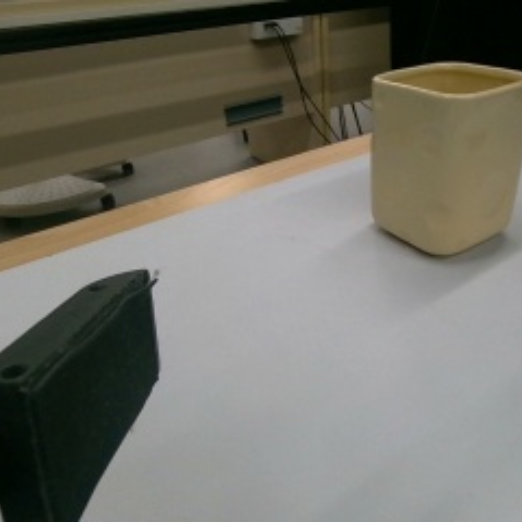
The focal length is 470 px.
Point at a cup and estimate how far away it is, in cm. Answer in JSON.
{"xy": [449, 153], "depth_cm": 27.2}
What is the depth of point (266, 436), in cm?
20.6
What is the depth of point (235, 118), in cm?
151.9
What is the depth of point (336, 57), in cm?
159.9
